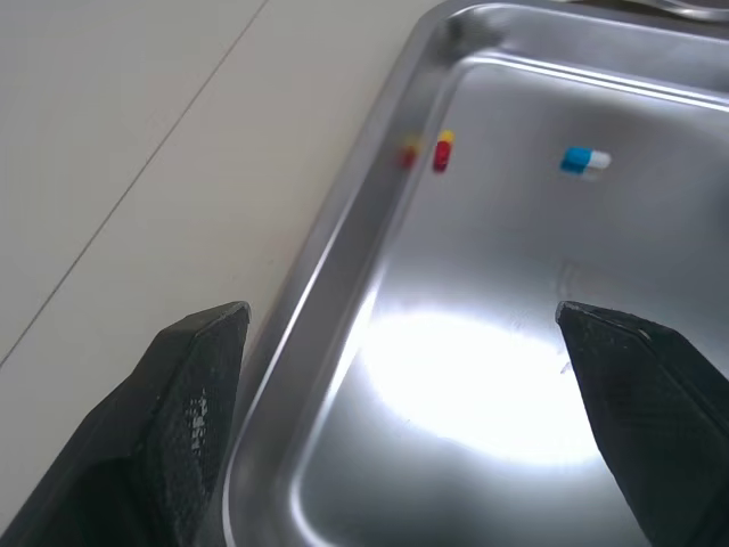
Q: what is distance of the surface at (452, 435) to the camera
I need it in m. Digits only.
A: 0.161
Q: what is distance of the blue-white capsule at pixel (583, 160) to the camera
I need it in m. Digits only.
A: 0.217
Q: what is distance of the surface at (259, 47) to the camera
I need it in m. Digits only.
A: 0.276
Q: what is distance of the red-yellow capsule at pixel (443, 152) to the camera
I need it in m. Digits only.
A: 0.220
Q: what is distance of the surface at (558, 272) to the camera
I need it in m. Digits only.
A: 0.192
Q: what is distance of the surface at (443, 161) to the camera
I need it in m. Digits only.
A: 0.219
